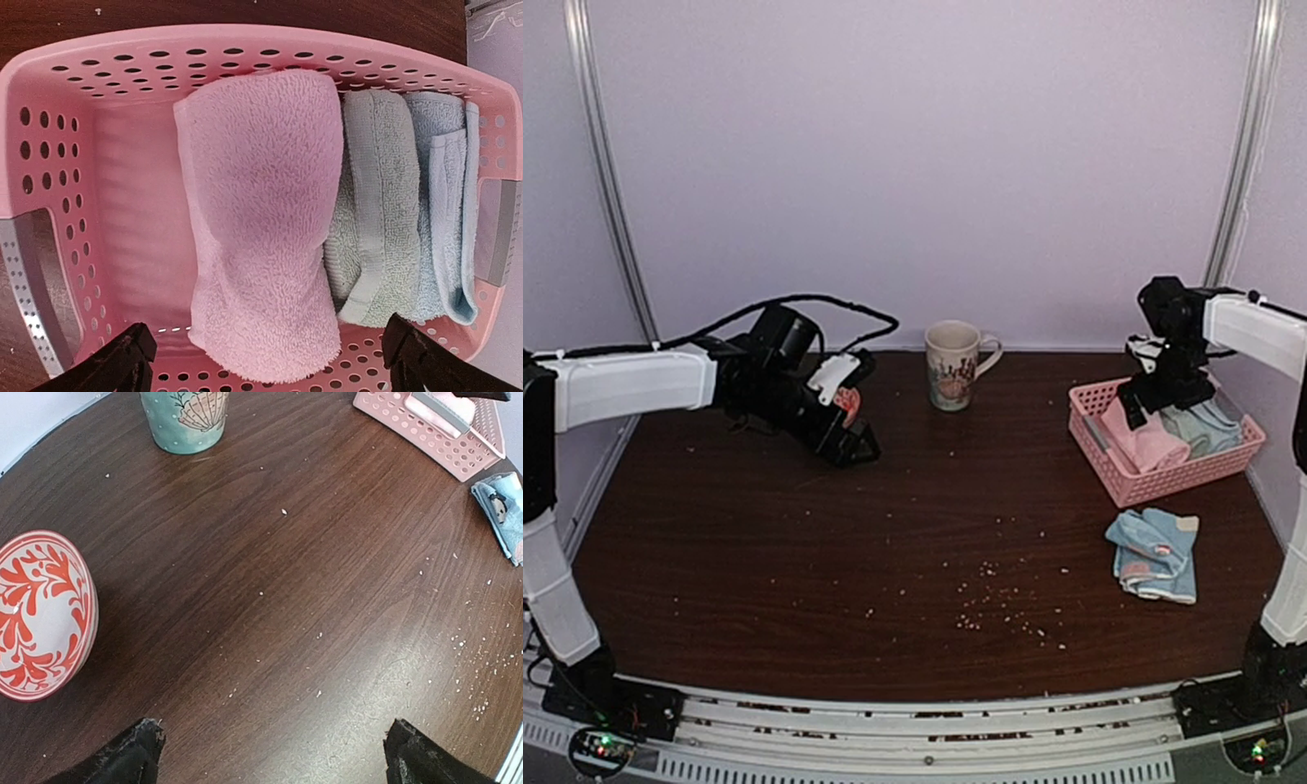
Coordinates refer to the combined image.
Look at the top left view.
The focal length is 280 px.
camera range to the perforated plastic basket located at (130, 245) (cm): 16.8
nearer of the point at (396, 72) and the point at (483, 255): point at (396, 72)
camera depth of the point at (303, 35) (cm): 9.4
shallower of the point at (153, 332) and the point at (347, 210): point at (347, 210)
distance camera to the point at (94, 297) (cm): 14.1
